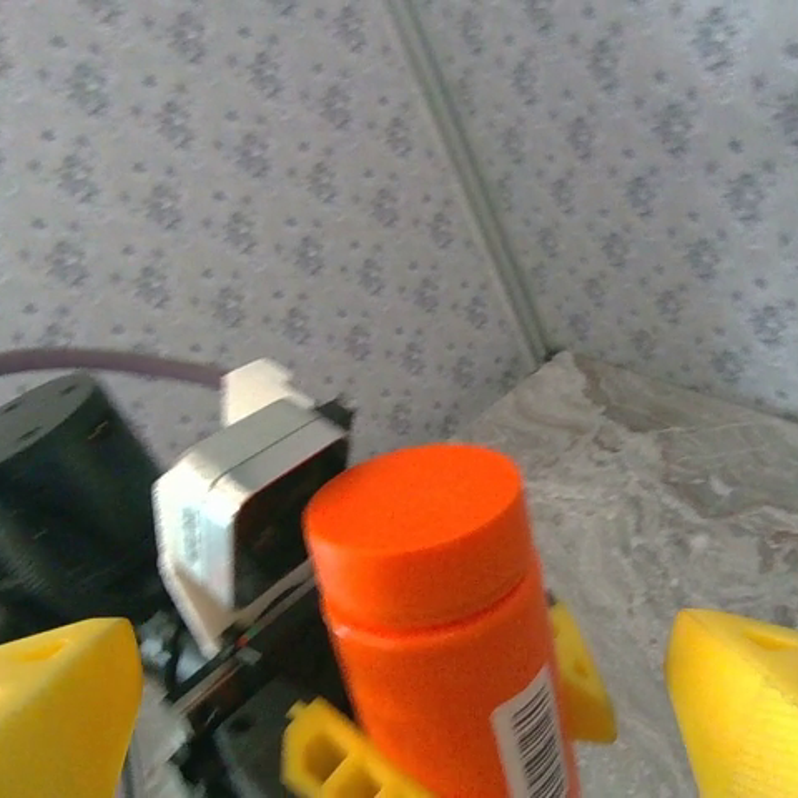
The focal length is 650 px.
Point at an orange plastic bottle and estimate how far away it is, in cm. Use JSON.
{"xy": [418, 536], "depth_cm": 12.7}
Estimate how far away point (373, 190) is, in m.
0.805
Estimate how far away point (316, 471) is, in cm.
16.2
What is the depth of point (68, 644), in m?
0.081
